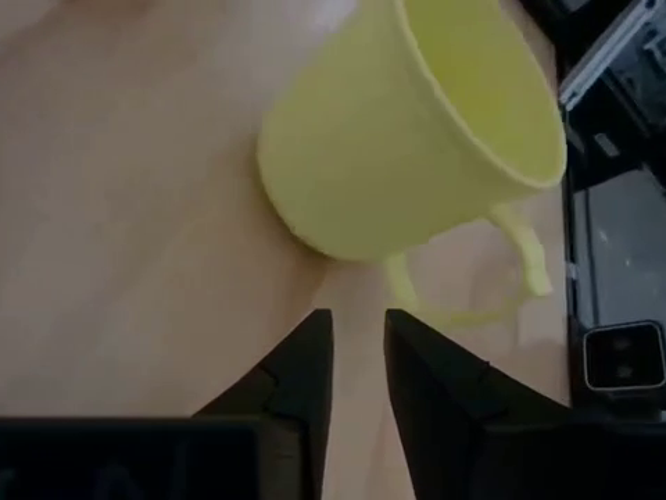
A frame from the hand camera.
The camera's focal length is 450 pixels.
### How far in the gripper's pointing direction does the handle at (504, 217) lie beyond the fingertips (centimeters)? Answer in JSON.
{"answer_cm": 4.1}

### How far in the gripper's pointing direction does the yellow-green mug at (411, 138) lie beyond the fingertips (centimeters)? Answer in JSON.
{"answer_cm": 3.5}

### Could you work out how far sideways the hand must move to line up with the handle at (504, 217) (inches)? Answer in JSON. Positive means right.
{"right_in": 1.9}

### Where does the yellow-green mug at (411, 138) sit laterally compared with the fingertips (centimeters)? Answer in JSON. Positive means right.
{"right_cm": 1.6}

